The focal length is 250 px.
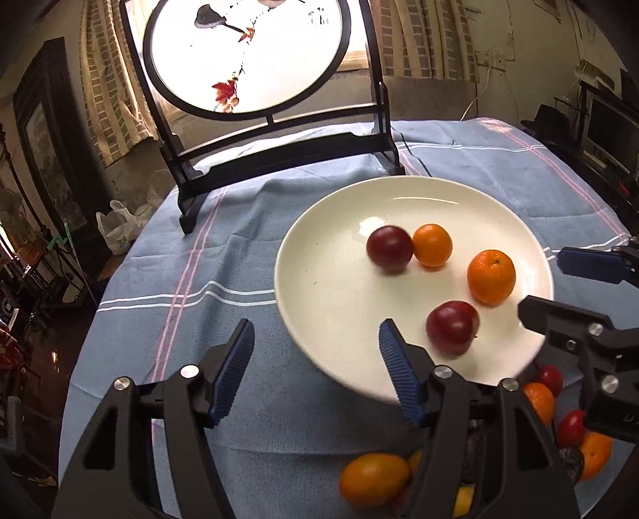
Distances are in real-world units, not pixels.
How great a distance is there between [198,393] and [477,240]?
0.268 metres

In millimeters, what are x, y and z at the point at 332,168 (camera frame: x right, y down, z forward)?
(29, -162, 399)

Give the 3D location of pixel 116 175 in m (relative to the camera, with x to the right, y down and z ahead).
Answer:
(-1.149, -0.503, 1.001)

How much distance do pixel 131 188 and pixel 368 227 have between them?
55.37 inches

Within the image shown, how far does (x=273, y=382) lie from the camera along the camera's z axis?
0.561 ft

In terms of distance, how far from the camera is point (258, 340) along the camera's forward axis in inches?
7.88

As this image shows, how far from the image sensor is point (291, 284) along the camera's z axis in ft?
0.680

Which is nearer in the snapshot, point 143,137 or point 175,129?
point 143,137

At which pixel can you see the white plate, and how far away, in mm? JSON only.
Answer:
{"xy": [516, 238], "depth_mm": 188}

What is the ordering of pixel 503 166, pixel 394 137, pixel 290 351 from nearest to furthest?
pixel 290 351
pixel 503 166
pixel 394 137

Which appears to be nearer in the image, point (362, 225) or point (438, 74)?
point (362, 225)

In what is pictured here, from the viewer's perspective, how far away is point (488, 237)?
21.6 cm

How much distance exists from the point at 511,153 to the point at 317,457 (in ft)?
1.930

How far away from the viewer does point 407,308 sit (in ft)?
0.624

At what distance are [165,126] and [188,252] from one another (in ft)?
0.696

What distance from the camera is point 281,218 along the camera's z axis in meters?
0.319

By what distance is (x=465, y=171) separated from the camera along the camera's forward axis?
32.9cm

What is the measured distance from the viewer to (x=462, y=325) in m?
0.132
